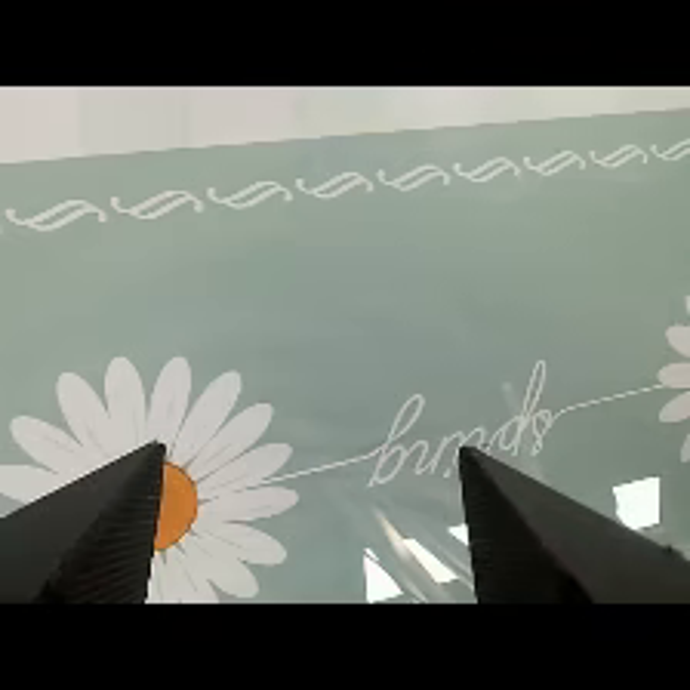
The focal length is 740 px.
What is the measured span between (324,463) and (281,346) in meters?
0.06

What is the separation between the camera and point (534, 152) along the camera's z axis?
0.33m

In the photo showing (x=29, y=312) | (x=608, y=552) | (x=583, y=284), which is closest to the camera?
(x=608, y=552)

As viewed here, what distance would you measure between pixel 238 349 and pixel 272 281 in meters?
0.03

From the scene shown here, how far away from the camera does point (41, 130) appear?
0.25 metres

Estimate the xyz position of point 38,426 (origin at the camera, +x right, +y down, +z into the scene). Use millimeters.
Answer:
(-102, 25, 268)

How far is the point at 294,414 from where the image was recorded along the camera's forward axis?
0.30 m

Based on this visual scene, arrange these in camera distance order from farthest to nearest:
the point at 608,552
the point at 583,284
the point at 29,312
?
the point at 583,284
the point at 29,312
the point at 608,552

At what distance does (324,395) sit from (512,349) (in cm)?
9.4

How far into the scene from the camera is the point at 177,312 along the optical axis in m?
0.28

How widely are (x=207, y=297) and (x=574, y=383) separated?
0.605 feet

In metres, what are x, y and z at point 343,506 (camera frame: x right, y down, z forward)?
(0.010, 0.065, 0.320)

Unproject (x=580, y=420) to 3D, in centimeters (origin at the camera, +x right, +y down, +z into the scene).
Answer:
(12.7, 3.1, 36.2)

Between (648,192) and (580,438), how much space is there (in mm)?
123

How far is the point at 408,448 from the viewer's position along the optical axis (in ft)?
1.07

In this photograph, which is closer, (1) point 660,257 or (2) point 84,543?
(2) point 84,543

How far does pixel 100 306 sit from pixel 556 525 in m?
0.21

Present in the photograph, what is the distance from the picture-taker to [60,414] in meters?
0.27

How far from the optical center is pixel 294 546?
0.32 meters

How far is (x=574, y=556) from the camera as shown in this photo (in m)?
0.08

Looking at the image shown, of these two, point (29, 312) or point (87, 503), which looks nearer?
point (87, 503)

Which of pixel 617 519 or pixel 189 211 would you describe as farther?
pixel 617 519

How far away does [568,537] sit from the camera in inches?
3.40
